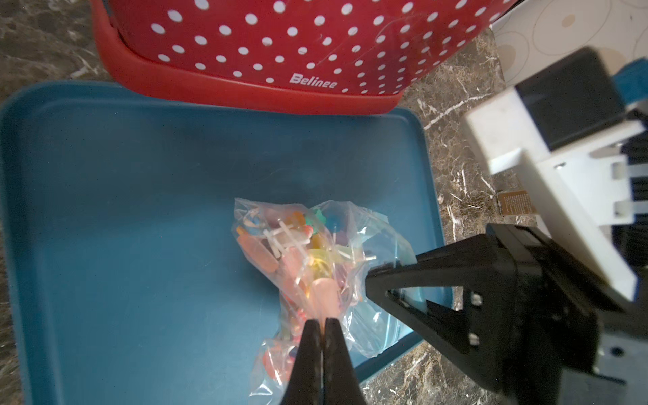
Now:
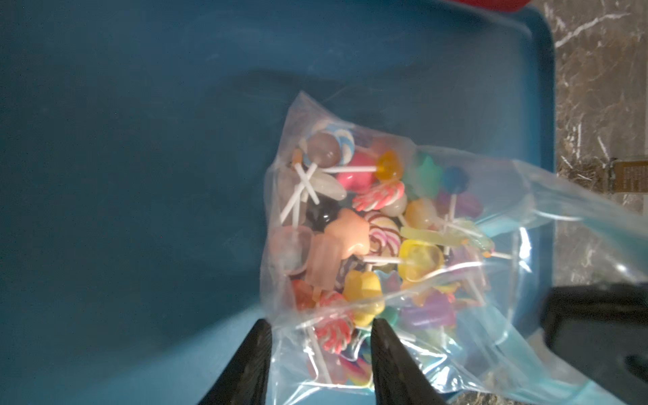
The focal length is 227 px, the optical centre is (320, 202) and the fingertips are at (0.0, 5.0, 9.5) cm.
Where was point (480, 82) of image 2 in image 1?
[372, 154]
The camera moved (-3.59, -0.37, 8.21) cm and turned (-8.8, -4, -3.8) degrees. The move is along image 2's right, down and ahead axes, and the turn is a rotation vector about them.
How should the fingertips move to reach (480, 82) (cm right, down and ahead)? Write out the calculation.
Match in image 1: (372, 154)
Lens distortion: small
With the camera's turn undone = (372, 154) rotated by (8.8, 4, 3.8) degrees = (396, 119)
Disparity in x = 396 - 480 = -84 px
Pixels from centre = 396 - 320 = 76 px
Depth = (focal length * move right - pixels from centre * move ahead) / disparity = (227 * (-3.59) - 76 * 8.21) / (-84) = (-814.93 - 623.96) / (-84) = -1438.89 / (-84) = 17.1 cm
Right of the camera ≈ 12.1 cm
Down from the camera ≈ -8.5 cm
From the fingertips = (right, down, depth) - fingertips = (12.1, -8.5, 17.1) - (0.0, 5.0, 9.5) = (12.1, -13.5, 7.6) cm
Between the fingers? no
